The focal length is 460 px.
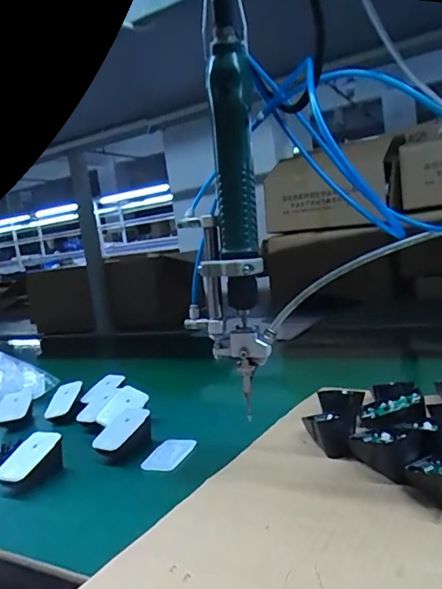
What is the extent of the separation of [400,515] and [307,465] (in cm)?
11.3

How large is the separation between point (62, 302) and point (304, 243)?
0.903 metres

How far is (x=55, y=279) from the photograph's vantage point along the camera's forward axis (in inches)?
57.42

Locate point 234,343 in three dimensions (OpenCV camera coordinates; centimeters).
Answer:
(1.2, 4.5, 41.8)

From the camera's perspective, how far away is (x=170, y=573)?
0.331 m

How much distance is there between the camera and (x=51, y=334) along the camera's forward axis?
147.7 cm

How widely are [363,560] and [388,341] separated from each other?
47.53 inches

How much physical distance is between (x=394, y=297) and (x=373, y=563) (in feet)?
3.746

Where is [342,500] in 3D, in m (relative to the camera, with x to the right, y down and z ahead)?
(0.102, 0.173, 0.385)

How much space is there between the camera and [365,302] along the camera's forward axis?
1404 millimetres

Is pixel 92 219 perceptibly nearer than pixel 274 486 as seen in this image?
No

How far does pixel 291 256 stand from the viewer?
180.4cm

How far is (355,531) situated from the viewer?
1.134ft

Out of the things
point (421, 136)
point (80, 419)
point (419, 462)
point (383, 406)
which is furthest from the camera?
point (421, 136)

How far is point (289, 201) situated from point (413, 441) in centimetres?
142.7

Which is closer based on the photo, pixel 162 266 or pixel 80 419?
pixel 80 419

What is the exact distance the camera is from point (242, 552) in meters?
0.346

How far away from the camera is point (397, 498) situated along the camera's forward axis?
0.380 metres

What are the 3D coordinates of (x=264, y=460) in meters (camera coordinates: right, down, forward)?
(0.045, 0.174, 0.481)

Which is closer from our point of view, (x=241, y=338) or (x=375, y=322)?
(x=241, y=338)

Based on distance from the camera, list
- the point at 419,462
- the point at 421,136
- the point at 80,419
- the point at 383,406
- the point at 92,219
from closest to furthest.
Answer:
the point at 419,462 < the point at 383,406 < the point at 80,419 < the point at 92,219 < the point at 421,136

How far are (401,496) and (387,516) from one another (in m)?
0.032

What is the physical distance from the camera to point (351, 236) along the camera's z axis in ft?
5.196
